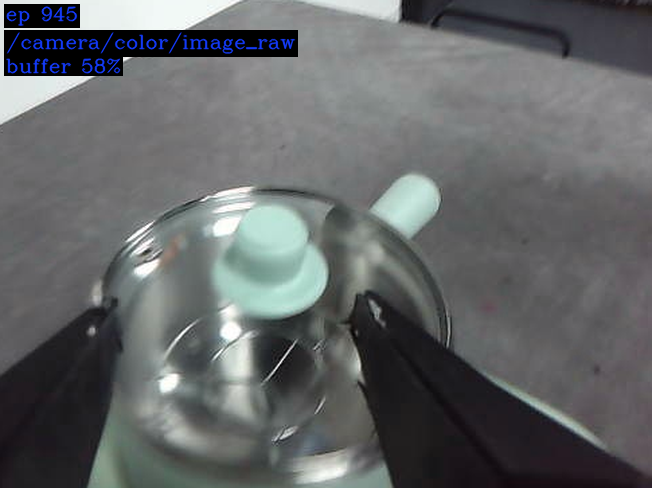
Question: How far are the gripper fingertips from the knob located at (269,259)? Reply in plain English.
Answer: Straight-line range from the fingertips to the knob located at (269,259): 13.0 cm.

